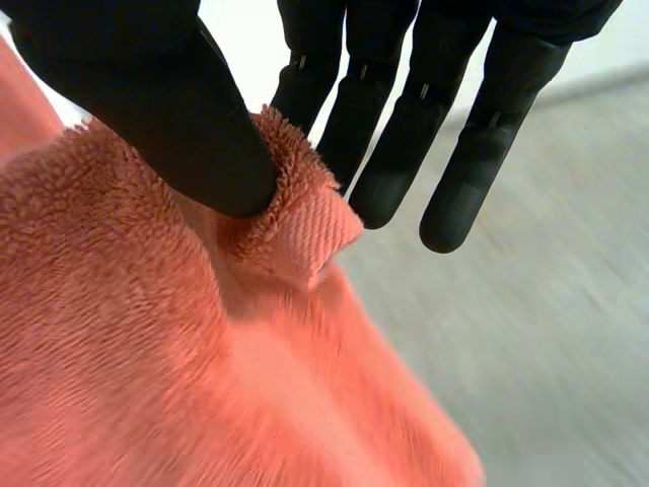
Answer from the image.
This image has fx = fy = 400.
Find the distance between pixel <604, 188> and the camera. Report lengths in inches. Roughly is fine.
~26 inches
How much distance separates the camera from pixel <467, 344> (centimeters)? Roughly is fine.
~57 centimeters
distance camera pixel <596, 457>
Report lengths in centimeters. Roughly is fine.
~46 centimeters
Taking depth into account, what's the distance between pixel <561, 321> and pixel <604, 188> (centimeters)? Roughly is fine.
~26 centimeters
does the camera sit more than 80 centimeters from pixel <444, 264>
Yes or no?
no
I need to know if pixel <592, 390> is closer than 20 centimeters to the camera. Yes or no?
no
